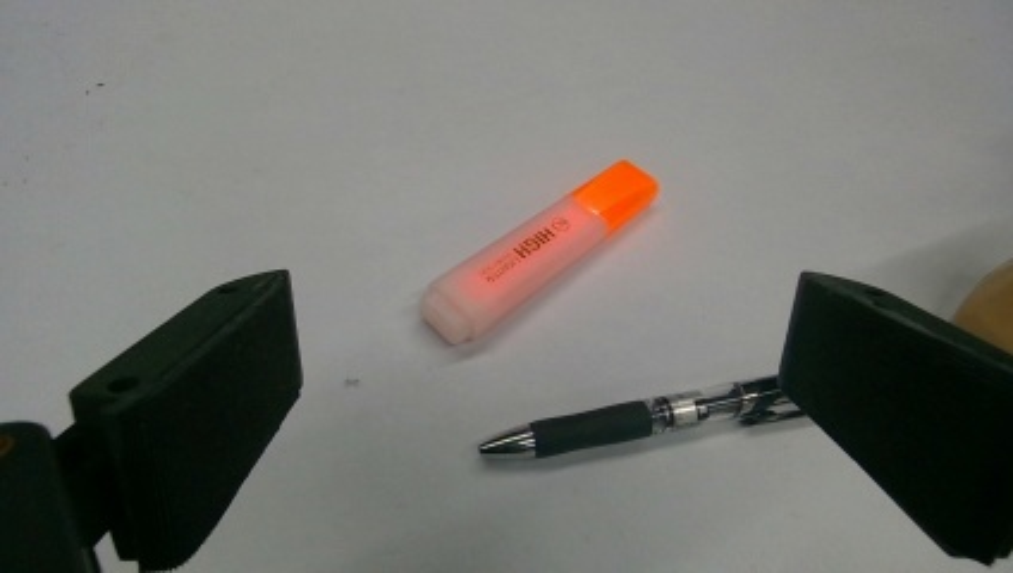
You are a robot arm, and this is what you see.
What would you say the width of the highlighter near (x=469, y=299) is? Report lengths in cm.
2.3 centimetres
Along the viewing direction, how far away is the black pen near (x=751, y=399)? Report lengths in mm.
About 175 millimetres from the camera.
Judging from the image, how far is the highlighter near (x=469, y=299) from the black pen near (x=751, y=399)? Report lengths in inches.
It comes to 4.0 inches.
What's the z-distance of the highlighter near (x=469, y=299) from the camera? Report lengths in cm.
17.6 centimetres.
